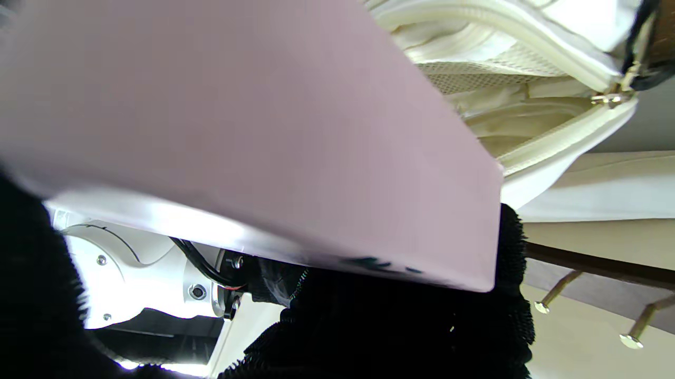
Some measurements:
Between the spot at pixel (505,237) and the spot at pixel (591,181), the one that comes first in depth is the spot at pixel (505,237).
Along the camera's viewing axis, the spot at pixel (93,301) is 20.2 cm out.
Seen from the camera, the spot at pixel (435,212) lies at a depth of 8.0 cm.
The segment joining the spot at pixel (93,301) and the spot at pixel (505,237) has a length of 25.8 cm.
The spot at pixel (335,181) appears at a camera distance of 6.1 cm.
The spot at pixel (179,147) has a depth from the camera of 4.6 cm.
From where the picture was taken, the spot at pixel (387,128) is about 7.0 cm away.
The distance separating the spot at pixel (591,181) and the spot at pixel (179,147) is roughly 48.4 cm.
